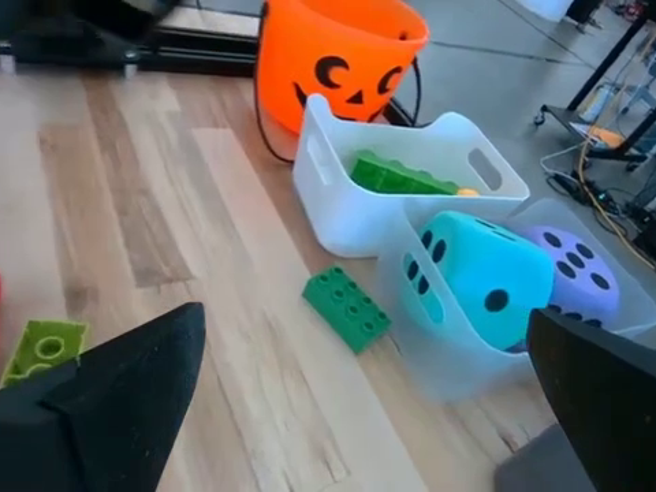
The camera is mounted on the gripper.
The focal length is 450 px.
If this photo were rotated a quarter turn counterclockwise, would the teal die at (495, 267) end up above or below the green brick at (334, 294)?
Answer:
above
Which direction in the camera image, left or right, would you advise sending the gripper so it ends up farther from the teal die at (495, 267)?
Answer:
left
